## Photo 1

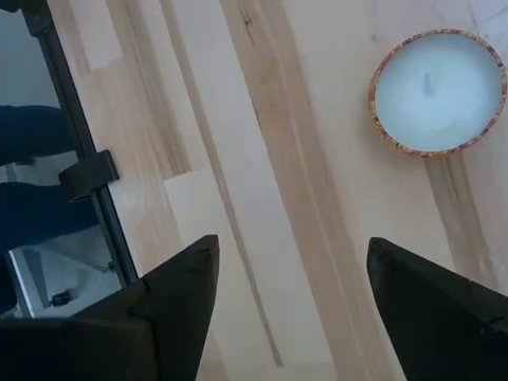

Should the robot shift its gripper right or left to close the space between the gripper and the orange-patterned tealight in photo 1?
right
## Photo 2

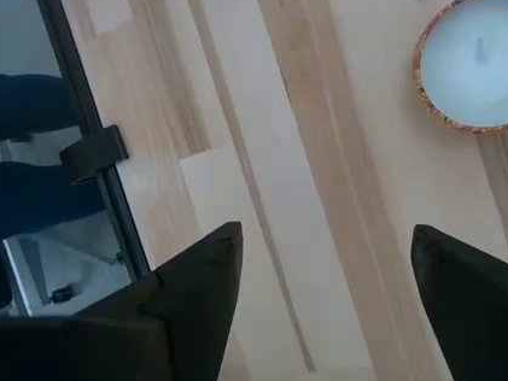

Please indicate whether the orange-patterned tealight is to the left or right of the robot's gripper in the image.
right
